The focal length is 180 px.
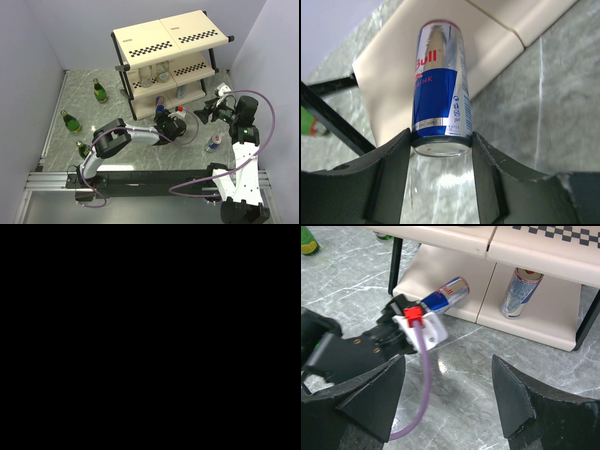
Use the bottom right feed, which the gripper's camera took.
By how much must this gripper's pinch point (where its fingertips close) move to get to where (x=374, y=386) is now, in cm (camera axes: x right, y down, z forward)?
(-3.5, 0.7, -5.6)

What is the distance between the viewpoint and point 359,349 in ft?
0.659

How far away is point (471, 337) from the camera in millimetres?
449

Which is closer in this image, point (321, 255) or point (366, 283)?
point (366, 283)

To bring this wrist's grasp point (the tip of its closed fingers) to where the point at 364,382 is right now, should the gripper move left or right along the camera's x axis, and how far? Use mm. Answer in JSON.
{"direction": "left", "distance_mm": 38}

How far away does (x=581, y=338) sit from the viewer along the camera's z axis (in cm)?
40.4

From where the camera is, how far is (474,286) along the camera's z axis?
0.481 m

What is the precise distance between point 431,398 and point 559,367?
11.69 inches

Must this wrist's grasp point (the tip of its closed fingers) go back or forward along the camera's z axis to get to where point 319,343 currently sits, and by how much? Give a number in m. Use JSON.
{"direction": "forward", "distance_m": 0.032}

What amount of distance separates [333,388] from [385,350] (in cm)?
19.5

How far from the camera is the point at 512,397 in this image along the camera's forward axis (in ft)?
0.307

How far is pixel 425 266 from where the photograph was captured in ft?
1.671

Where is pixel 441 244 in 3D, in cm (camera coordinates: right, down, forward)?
(-2.0, -14.3, 28.3)

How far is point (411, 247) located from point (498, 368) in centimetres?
57.2

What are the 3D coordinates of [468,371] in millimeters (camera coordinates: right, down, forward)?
(33, 78, 416)

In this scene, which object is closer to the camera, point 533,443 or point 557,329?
point 533,443

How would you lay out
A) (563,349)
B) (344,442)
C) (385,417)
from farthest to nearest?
(563,349)
(385,417)
(344,442)

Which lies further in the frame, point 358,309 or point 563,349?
point 358,309

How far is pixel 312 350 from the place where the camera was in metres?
0.226

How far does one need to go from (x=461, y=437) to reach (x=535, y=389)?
0.335m

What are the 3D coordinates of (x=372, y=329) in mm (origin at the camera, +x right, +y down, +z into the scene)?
(-123, -12, 277)

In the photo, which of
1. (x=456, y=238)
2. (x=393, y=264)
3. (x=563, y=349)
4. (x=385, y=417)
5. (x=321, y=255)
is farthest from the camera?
(x=321, y=255)

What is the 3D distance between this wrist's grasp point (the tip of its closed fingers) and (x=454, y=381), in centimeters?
27.1

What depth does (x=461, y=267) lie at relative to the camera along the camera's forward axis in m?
0.508

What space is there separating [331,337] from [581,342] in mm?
465

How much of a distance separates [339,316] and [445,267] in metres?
0.313

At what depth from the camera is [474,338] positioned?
449mm
